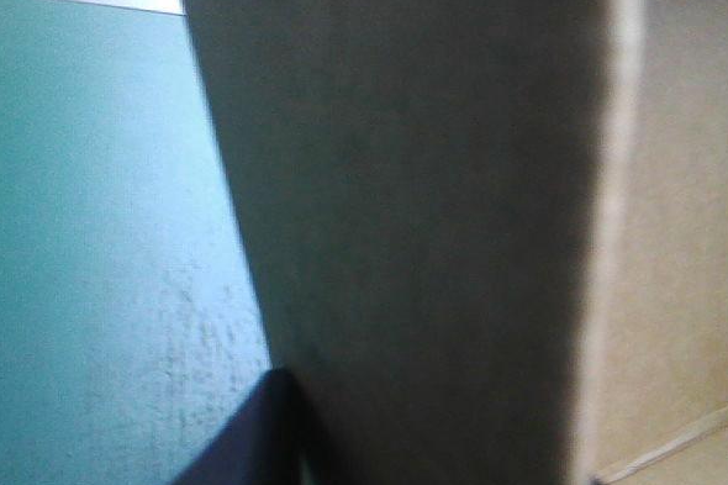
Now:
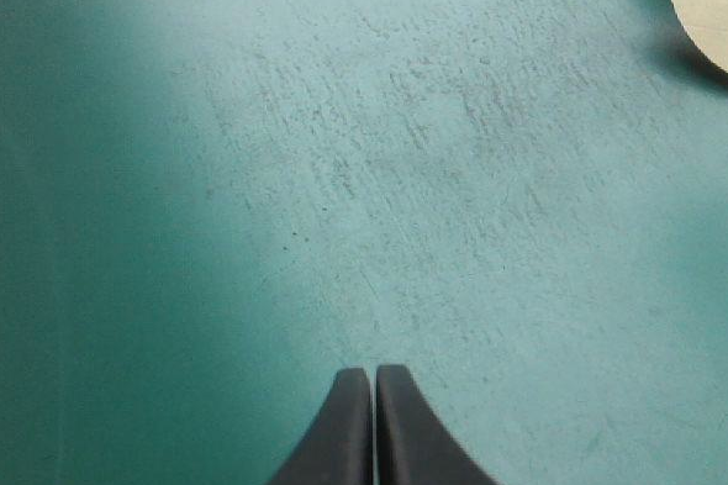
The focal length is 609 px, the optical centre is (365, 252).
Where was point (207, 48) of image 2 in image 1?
[117, 260]
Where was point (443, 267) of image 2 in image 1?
out of view
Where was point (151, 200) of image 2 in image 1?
out of view
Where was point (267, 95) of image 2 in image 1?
[171, 367]
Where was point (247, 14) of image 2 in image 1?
[190, 227]
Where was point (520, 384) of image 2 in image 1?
out of view
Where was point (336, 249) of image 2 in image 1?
out of view
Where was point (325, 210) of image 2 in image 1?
out of view
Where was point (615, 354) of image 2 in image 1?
out of view
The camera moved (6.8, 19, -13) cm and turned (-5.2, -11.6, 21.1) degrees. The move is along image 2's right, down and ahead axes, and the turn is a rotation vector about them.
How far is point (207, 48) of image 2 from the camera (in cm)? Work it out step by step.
In image 1: (117, 260)
Lens distortion: small
Without the rotation = (117, 260) rotated by (5.2, 11.6, -21.1) degrees = (258, 269)
Shift in y = 269 - 48 = 221 px
Pixels from centre = 269 - 252 = 17 px
Depth = (focal length * move down - pixels from centre * move ahead) / shift = (609 * 19 - 17 * (-13)) / 221 = (11571 - (-221)) / 221 = 11792 / 221 = 53.4 cm
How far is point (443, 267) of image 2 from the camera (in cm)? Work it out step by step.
In image 1: out of view, so can't triangulate
Depth by eye ≈ 43.2 cm
